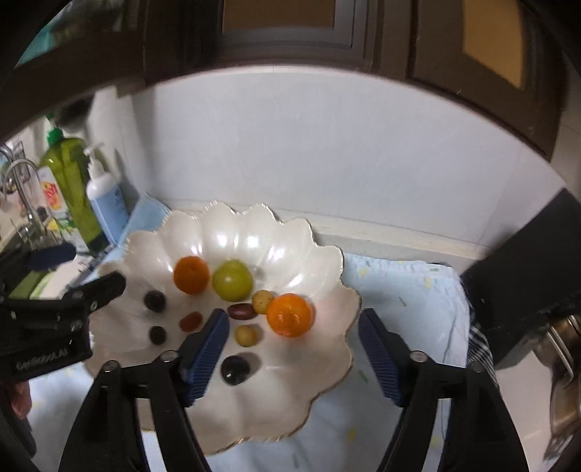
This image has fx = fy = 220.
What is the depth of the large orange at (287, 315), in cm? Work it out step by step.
Actual span ≈ 4.4 cm
Opposite edges: (269, 325), (309, 305)
Span in pixels = sqrt((309 - 269)^2 + (325 - 305)^2) = 45 px
Distance = focal length * actual span / span in pixels = 220 * 4.4 / 45 = 21.5 cm
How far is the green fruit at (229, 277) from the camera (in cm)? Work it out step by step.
Actual span ≈ 4.5 cm
Opposite edges: (220, 265), (246, 298)
Span in pixels = sqrt((246 - 220)^2 + (298 - 265)^2) = 42 px
Distance = focal length * actual span / span in pixels = 220 * 4.5 / 42 = 23.6 cm
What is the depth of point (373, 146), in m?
0.226
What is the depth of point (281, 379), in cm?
17.8
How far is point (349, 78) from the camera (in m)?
0.177
